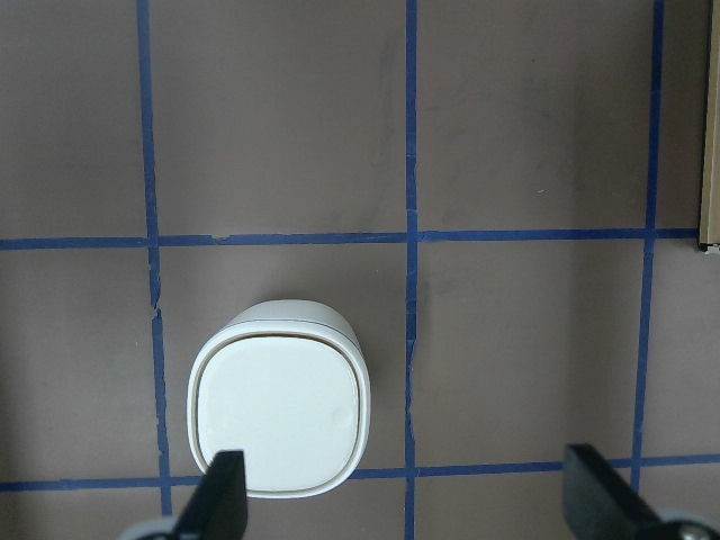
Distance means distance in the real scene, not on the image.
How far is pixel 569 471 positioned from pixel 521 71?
1.391ft

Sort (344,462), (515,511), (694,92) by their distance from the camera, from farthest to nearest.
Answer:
(515,511) → (694,92) → (344,462)

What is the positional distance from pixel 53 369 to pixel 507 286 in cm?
44.2

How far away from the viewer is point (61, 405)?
1.630ft

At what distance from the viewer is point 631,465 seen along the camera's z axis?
1.767ft

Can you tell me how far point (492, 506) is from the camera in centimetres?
53.5

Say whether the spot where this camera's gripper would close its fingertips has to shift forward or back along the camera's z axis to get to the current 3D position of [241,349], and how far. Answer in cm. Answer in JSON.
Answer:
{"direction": "forward", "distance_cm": 20.0}

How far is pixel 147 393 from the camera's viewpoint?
500mm

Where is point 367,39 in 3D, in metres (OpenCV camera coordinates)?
(0.000, -0.205, 0.469)

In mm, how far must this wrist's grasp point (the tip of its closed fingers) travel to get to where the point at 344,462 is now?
235

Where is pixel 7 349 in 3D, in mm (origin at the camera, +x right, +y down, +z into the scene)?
(-339, 78, 487)

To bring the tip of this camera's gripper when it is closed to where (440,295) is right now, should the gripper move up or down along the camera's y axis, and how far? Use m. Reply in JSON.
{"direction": "up", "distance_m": 0.032}

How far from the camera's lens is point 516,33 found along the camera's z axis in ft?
1.564

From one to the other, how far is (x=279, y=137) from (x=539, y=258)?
0.272 meters

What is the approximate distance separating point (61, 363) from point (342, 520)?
314 millimetres

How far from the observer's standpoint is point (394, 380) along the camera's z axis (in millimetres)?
512

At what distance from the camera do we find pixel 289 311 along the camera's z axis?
1.373 ft

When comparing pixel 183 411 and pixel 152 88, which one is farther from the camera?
pixel 183 411

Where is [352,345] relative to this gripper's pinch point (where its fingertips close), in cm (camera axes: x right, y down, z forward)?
(-2.1, -0.2, 21.7)

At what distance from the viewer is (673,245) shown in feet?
1.678

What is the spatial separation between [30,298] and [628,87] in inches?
23.36

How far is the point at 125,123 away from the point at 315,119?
17.0cm

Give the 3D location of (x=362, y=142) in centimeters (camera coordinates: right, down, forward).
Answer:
(-0.4, -11.5, 48.1)

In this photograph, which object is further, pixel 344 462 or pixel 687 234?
pixel 687 234

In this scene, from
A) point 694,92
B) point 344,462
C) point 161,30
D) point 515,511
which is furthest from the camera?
point 515,511

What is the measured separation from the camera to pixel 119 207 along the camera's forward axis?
1.560ft

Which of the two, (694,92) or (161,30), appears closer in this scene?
(161,30)
